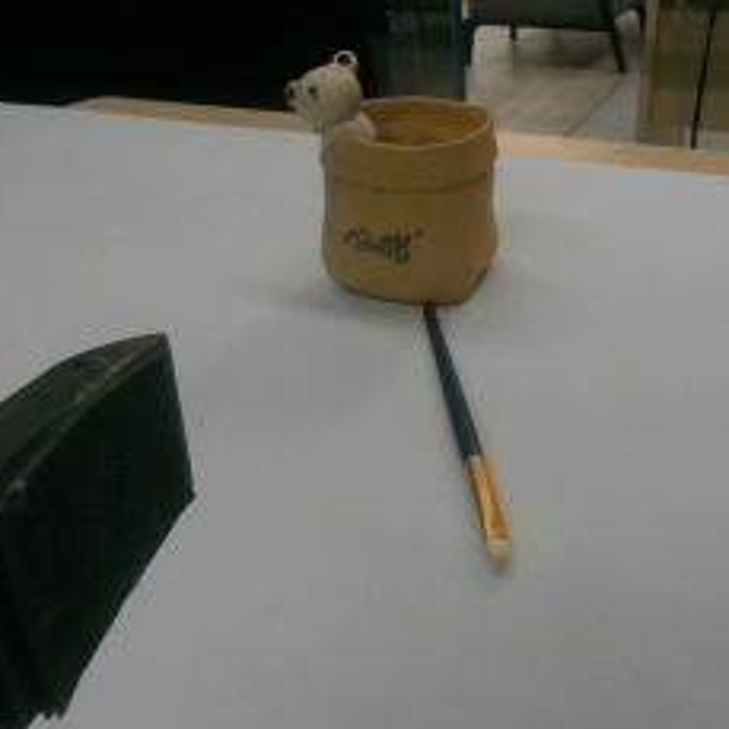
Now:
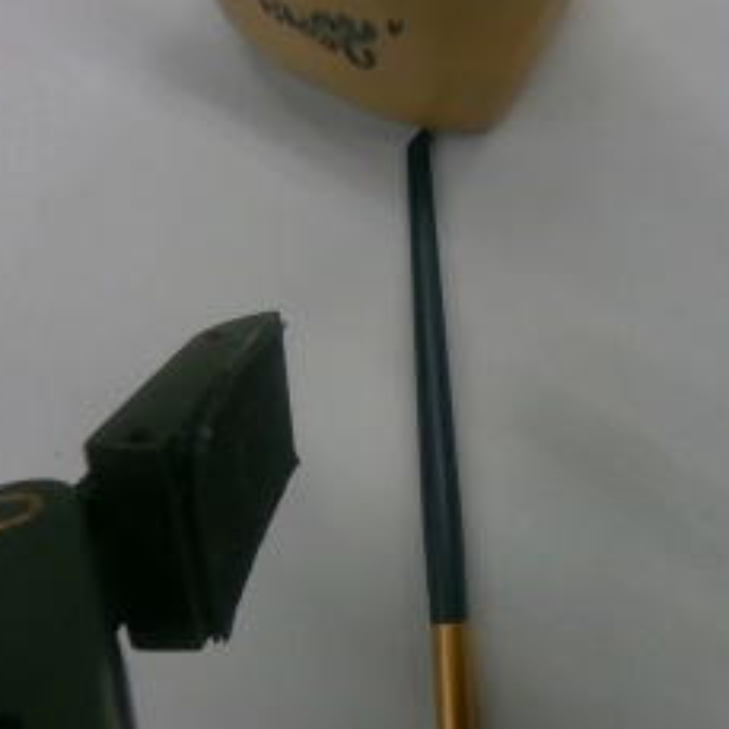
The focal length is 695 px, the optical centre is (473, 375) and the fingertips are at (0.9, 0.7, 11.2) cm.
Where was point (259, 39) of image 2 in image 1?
[349, 272]
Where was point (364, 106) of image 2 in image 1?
[398, 298]
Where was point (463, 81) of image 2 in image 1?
[451, 264]
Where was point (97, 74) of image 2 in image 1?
[257, 307]
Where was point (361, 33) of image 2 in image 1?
[403, 242]
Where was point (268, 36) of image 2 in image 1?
[355, 264]
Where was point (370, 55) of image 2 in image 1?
[407, 254]
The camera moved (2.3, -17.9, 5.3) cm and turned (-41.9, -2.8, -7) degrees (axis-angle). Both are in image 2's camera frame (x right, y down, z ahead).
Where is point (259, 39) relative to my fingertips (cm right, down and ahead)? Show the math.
Match in image 1: (349, 272)
Lens distortion: small
With the camera's turn undone = (349, 272) rotated by (41.9, 2.8, 7) degrees = (391, -482)
Parallax in y = -482 - 39 = -521 px
Pixels from centre = -482 - 375 = -857 px
Depth = (focal length * move down - pixels from centre * move ahead) / parallax = (695 * (-17.9) - (-857) * 5.3) / (-521) = (-12440.5 - (-4542.1)) / (-521) = -7898.4 / (-521) = 15.2 cm
Right of the camera = (x - centre x) * depth / focal length = (259 - 473) * 15.2 / 695 = -4.7 cm
Down from the camera = (y - centre y) * depth / focal length = (39 - 375) * 15.2 / 695 = -7.3 cm
Offset = (right, down, depth) - fingertips = (-4.7, -7.3, 15.2) - (0.9, 0.7, 11.2) = (-5.6, -8.0, 4.0) cm
Between the fingers? no
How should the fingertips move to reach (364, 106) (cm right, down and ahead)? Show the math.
Match in image 1: (398, 298)
Lens distortion: small
With the camera's turn undone = (398, 298) rotated by (41.9, 2.8, 7) degrees = (463, -412)
Parallax in y = -412 - 106 = -518 px
Pixels from centre = -412 - 375 = -787 px
Depth = (focal length * move down - pixels from centre * move ahead) / parallax = (695 * (-17.9) - (-787) * 5.3) / (-518) = (-12440.5 - (-4171.1)) / (-518) = -8269.4 / (-518) = 16.0 cm
Right of the camera = (x - centre x) * depth / focal length = (364 - 473) * 16.0 / 695 = -2.5 cm
Down from the camera = (y - centre y) * depth / focal length = (106 - 375) * 16.0 / 695 = -6.2 cm
Offset = (right, down, depth) - fingertips = (-2.5, -6.2, 16.0) - (0.9, 0.7, 11.2) = (-3.4, -6.9, 4.8) cm
Between the fingers? no
